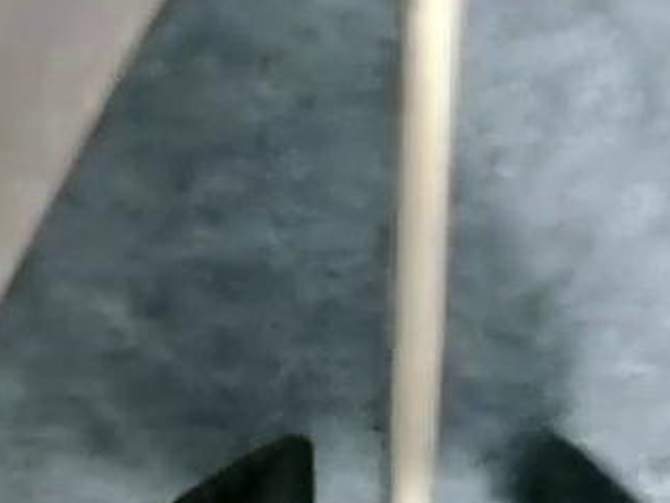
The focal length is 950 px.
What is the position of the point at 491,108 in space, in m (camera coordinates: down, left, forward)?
(-0.018, -0.020, 0.121)

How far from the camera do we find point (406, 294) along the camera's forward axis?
0.12 meters

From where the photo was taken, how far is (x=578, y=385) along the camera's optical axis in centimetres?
12.4

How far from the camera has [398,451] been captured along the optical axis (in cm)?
12.4

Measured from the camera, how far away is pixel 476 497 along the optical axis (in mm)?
126

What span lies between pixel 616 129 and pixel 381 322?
0.127 feet

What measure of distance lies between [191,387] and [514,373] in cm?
4.2

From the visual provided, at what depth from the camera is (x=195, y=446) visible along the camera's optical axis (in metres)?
0.13

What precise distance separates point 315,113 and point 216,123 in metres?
0.01

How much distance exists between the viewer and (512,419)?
0.12 m

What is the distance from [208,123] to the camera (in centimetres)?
12.0

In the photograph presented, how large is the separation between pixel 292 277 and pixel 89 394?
0.03 m

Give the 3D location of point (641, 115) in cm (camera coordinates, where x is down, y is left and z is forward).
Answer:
(-1.7, -3.9, 12.0)

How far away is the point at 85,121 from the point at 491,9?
5.3 centimetres

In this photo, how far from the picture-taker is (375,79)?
12.0cm

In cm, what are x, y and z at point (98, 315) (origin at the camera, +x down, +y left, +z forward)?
(0.8, 3.0, 12.3)

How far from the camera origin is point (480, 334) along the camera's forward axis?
124 millimetres
